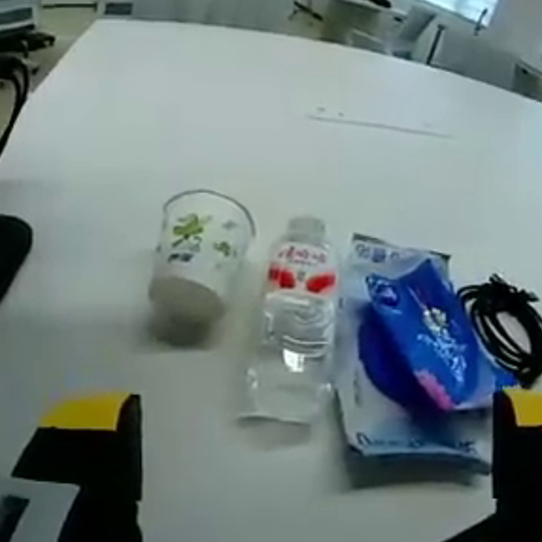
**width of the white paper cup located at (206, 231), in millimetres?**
approx. 56 mm

